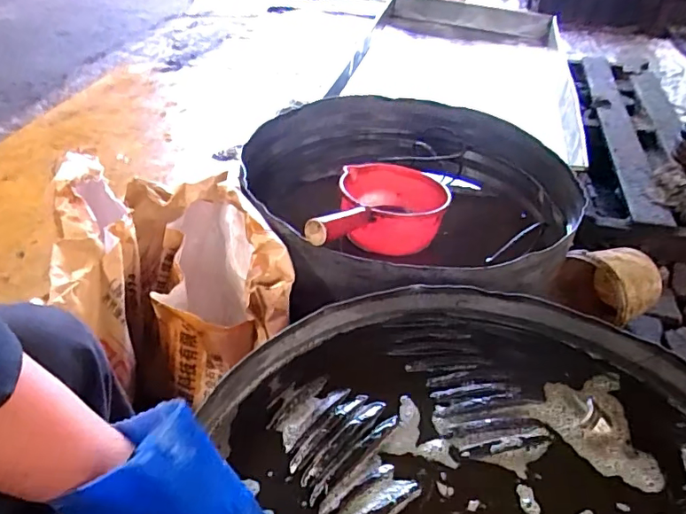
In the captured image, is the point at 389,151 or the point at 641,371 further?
the point at 389,151

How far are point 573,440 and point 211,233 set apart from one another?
635mm

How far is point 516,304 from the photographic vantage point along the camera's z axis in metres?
0.570

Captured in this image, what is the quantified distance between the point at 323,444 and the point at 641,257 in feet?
2.263

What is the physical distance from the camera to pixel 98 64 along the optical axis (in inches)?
74.29

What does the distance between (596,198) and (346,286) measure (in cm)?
84.1

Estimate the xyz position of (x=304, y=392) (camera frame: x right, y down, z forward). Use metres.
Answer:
(-0.039, 0.137, 0.519)

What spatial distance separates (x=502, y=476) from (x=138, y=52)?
2.044m

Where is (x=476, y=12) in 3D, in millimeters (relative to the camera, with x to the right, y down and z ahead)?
(441, -808, 1696)

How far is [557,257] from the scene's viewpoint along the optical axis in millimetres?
668

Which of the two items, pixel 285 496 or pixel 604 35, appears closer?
pixel 285 496

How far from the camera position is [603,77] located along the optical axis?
1445 millimetres

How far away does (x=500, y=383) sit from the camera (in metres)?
0.527

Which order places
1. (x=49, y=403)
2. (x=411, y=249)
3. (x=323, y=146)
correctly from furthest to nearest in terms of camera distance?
(x=323, y=146) > (x=411, y=249) > (x=49, y=403)

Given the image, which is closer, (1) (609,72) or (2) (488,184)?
(2) (488,184)

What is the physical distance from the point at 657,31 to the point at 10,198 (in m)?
2.129

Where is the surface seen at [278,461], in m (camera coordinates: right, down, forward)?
(-0.058, 0.186, 0.467)

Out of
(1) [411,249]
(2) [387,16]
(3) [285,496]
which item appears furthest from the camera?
(2) [387,16]

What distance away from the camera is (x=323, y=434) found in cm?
48.4

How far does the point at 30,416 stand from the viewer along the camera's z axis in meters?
0.316

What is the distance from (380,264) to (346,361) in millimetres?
124

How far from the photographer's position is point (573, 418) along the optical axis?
0.502m

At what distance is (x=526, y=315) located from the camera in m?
0.571
